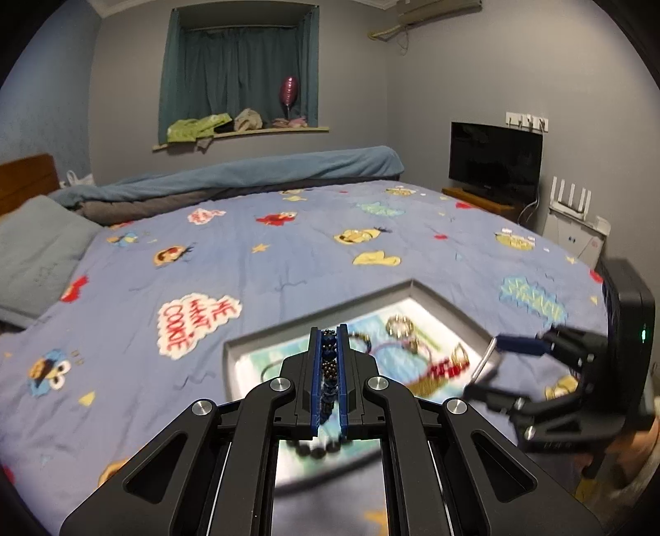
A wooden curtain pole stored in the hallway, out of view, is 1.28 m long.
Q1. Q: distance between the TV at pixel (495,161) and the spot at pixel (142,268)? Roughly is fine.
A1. ~72in

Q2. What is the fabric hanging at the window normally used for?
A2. Blocking light and giving privacy

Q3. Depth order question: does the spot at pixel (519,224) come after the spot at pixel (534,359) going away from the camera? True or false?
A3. true

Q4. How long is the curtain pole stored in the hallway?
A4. 1.28 m

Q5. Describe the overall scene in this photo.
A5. A bedroom with grey walls is seen over a bed with a blue, cartoon-patterned cover. A tray of beaded jewellery and bracelets rests on the bed, with a black gripper holding a dark beaded strand in front and another gripper device at the right. In the background are a curtained window, a balloon, a television and a white device with upright antennas.

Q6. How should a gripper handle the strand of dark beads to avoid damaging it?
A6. Grip gently and lift slowly, without yanking

